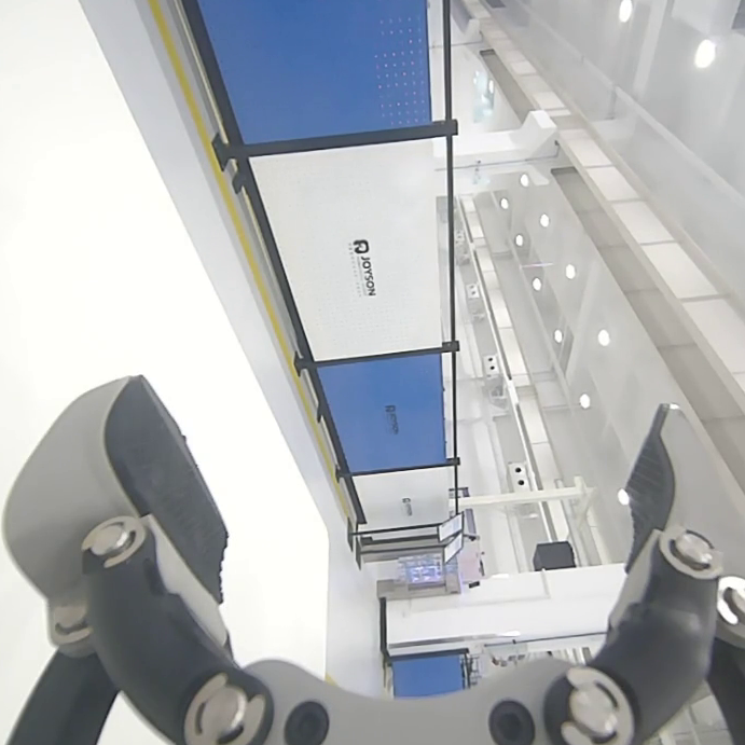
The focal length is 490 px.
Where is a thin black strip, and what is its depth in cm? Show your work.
Position in the image: (433, 129)
Edge pixels: (230, 153), (457, 127)
Span in pixels = sqrt((457 - 230)**2 + (153 - 127)**2) = 228 px
True span ~ 99.0 cm
Depth = focal length * true span / span in pixels = 490 * 99.0 / 228 = 212.8 cm
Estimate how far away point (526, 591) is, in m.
4.270
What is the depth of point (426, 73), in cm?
194.9
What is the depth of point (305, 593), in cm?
79.4
